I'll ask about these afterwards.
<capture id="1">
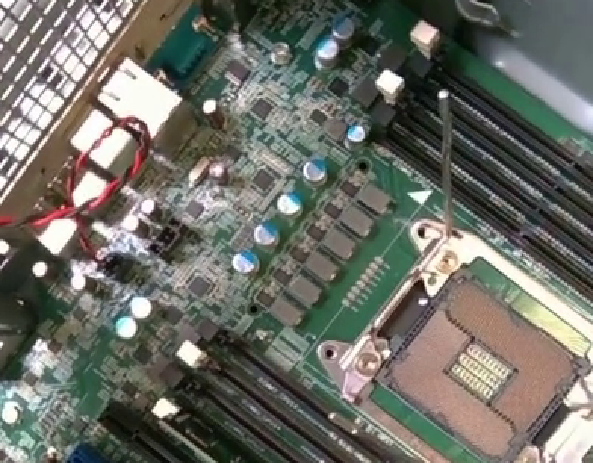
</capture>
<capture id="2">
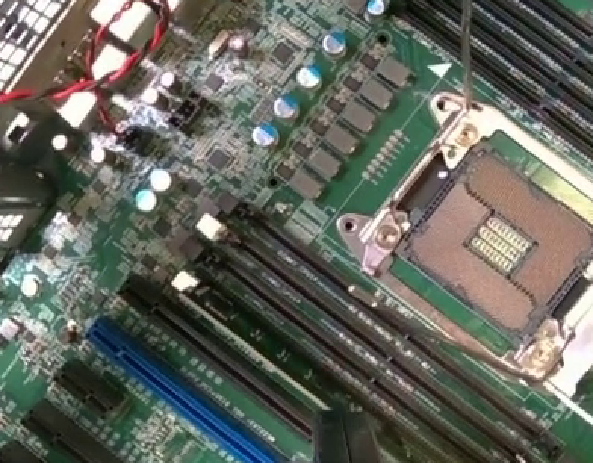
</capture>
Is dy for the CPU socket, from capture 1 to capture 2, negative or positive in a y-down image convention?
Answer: negative
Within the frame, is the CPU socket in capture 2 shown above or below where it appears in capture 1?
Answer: above
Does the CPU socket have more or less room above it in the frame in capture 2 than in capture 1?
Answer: less
